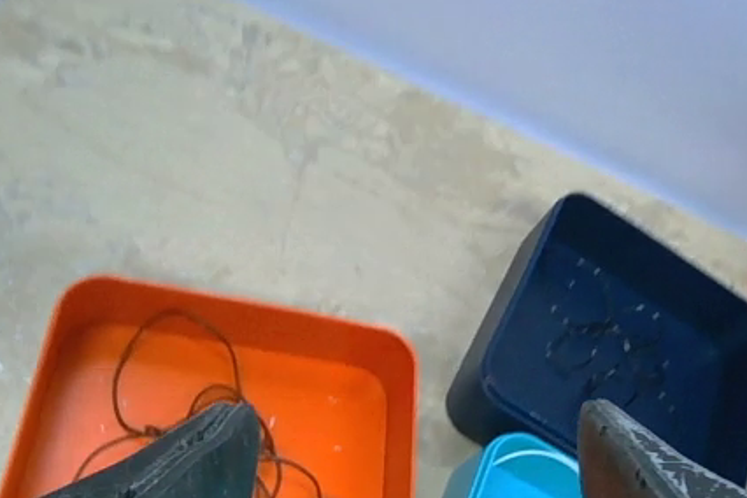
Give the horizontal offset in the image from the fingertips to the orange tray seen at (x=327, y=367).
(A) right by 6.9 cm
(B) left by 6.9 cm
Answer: B
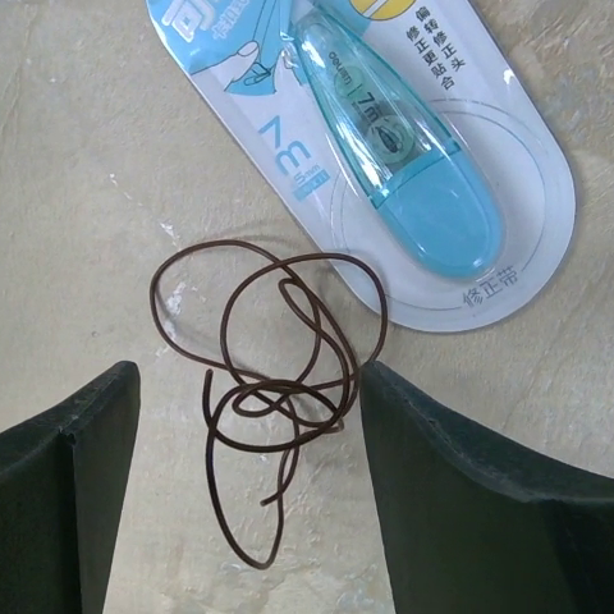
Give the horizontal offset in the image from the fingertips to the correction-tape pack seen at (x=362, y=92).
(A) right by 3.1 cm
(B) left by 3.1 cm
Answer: A
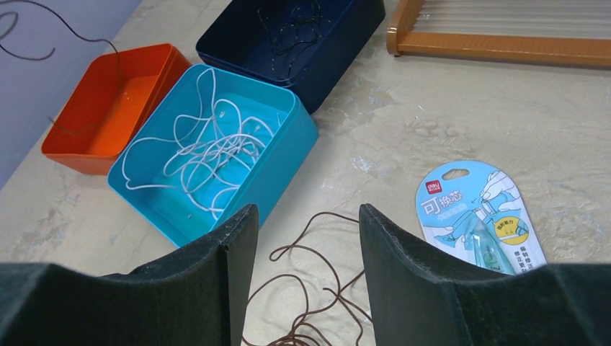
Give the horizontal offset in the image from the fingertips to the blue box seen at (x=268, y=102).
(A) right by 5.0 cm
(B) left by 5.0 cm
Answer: B
